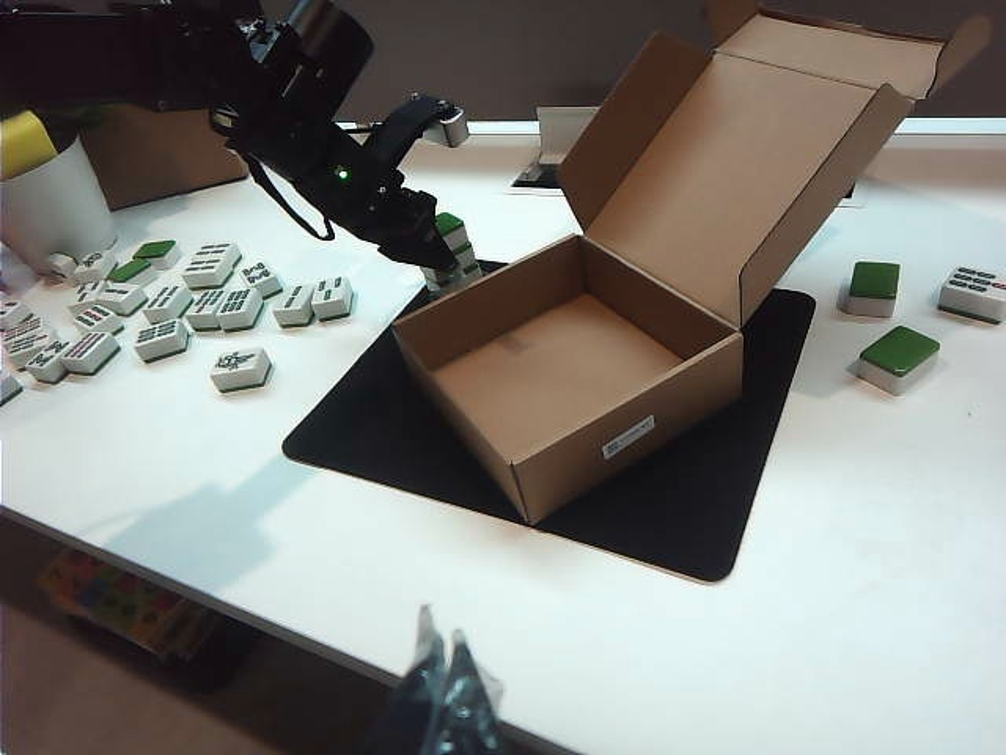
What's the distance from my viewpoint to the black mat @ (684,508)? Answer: 0.459 m
